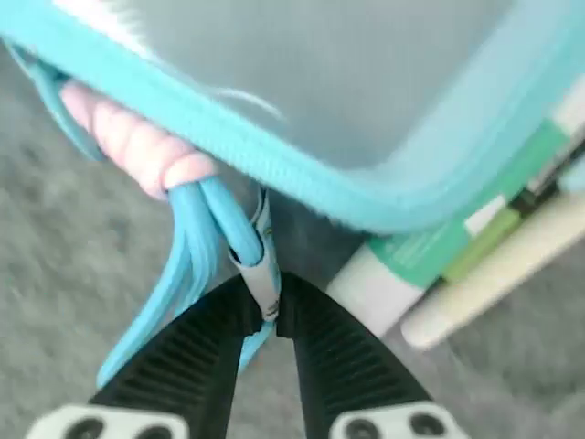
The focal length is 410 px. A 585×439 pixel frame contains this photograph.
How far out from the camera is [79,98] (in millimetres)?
89

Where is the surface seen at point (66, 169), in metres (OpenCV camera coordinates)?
(-0.063, -0.014, 0.111)

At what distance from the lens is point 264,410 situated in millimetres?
143

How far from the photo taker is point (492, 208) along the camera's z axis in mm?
99

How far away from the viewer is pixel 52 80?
0.300 ft

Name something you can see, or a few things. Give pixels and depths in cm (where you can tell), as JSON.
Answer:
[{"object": "blue cord", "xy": [187, 261]}, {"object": "pink charm", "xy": [129, 137], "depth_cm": 8.4}]

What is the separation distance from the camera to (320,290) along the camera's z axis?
118mm

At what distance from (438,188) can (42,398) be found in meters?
0.146

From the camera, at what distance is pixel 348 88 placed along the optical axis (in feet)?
0.343

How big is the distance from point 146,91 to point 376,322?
0.257ft

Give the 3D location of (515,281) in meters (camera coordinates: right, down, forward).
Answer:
(0.058, 0.017, 0.113)

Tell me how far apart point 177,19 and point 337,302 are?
81 mm

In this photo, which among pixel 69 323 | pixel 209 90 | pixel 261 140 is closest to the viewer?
pixel 261 140

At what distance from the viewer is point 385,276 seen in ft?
0.340

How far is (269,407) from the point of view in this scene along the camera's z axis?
0.470 feet

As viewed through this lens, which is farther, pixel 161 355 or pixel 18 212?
pixel 18 212

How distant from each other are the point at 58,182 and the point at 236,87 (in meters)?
0.056

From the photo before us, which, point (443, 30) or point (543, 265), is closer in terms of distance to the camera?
point (443, 30)
